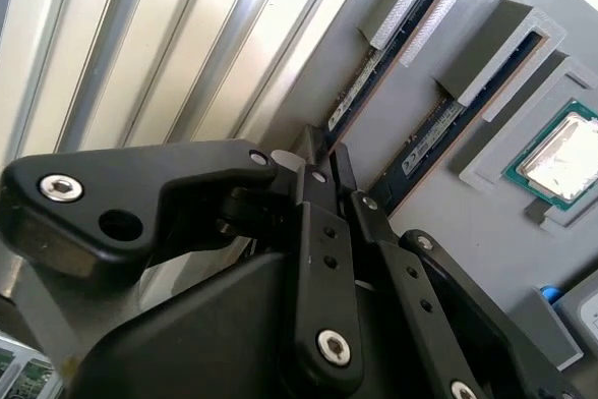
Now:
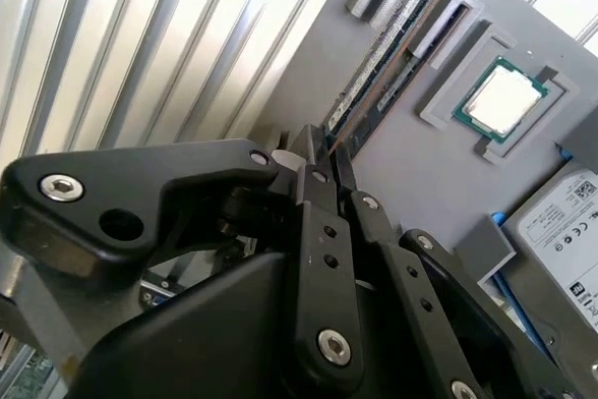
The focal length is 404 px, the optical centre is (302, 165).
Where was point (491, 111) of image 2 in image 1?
[556, 171]
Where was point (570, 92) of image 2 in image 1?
out of view
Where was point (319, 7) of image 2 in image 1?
[323, 31]
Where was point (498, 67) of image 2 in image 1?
[571, 115]
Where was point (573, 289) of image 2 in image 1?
out of view
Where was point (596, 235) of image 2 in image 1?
out of view
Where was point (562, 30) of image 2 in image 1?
out of view
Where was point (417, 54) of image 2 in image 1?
[464, 101]
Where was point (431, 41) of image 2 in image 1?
[485, 83]
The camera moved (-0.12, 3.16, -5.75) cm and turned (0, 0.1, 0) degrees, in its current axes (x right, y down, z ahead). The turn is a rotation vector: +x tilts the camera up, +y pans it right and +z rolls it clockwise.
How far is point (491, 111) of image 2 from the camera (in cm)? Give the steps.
Same point in image 1: (556, 171)
Lens distortion: small
Corrected for the turn = (556, 171) rotated by (0, -0.1, 0) degrees = (555, 171)
Disparity in x = 555 − 491 = 64 px
Pixels from centre = 555 − 302 = 253 px
Depth = (focal length × move right − pixels from centre × move ahead) ÷ disparity = (404 × (-0.12) − 253 × (-5.75)) ÷ 64 = (-48.48 − (-1454.75)) ÷ 64 = 1406.27 ÷ 64 = 22.0 cm
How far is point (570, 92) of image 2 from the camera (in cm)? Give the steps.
Same point in image 1: out of view, so can't triangulate
Estimated depth ≈ 21.1 cm
